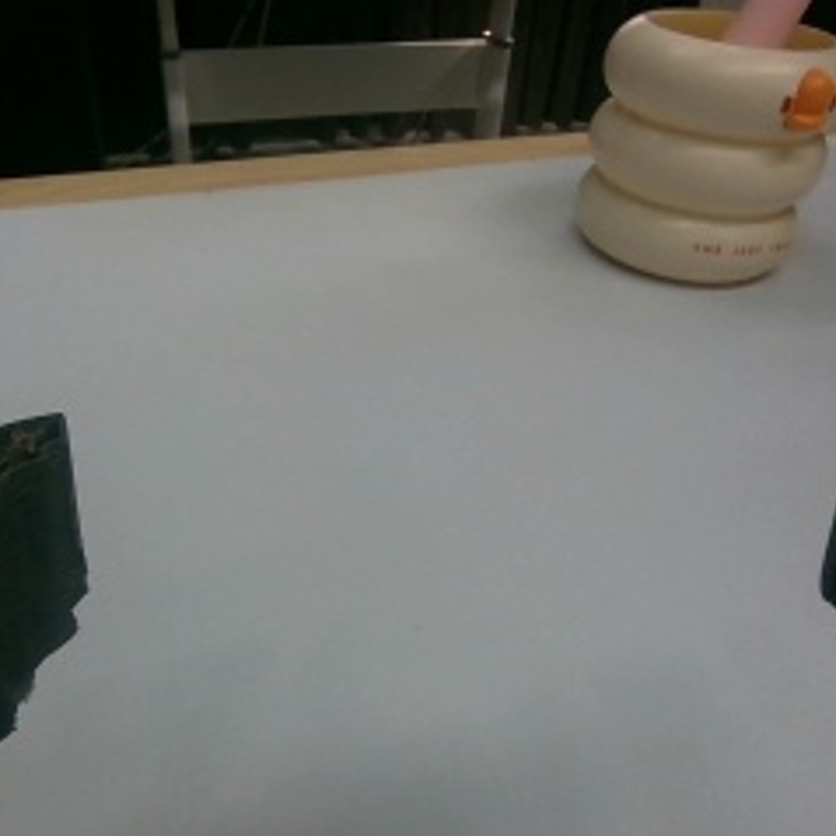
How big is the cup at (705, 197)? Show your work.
Physical size ≈ 9.5 cm
Opposite edges: (687, 283), (737, 47)
Size in the image = √((737 − 687)² + (283 − 47)²) = 241 px
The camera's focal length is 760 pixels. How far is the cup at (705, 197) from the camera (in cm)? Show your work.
Depth = focal length × physical size / size in the image = 760 × 9.5 / 241 = 30.0 cm
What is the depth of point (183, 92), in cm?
158.2
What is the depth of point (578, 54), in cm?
229.2
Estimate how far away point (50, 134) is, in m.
1.559
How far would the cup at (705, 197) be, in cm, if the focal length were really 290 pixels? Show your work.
Depth = focal length × physical size / size in the image = 290 × 9.5 / 241 = 11.4 cm
